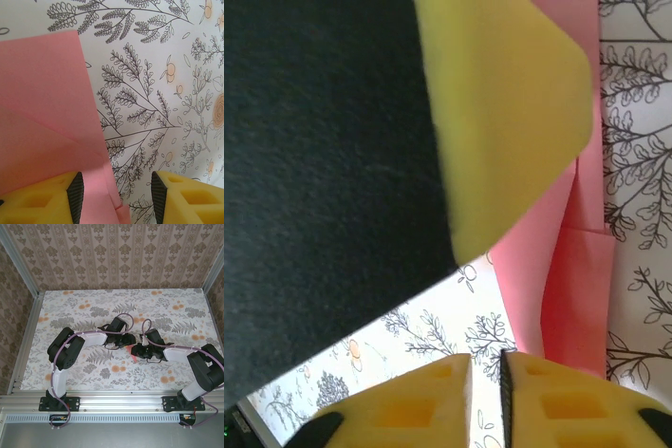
How distant is the folded paper seen at column 576, row 294 from the gripper fingertips? [millimetres] Digits only.
Answer: 30
